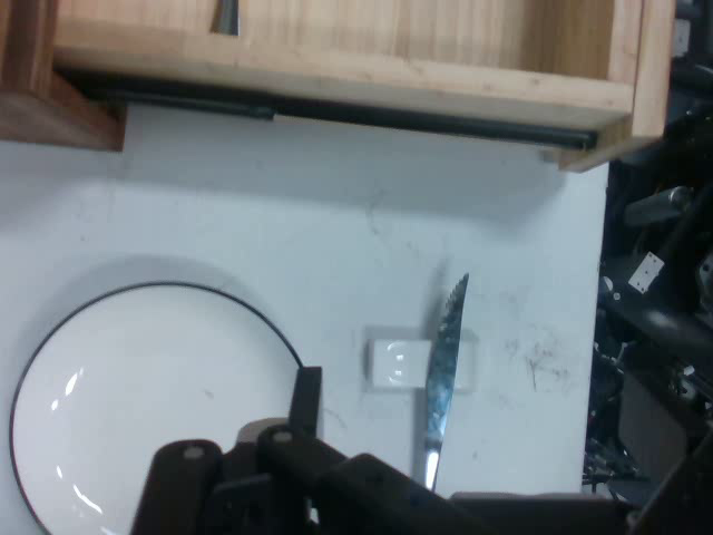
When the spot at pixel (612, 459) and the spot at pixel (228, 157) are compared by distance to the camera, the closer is the spot at pixel (228, 157).
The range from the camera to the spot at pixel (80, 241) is 42.5 cm.
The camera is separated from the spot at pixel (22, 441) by 39.9 cm.
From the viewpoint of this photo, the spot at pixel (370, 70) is 32.9 cm away.
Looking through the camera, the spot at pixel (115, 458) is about 41.5 cm away.
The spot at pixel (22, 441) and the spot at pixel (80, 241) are 12.4 cm apart.
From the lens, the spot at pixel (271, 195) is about 43.3 cm away.
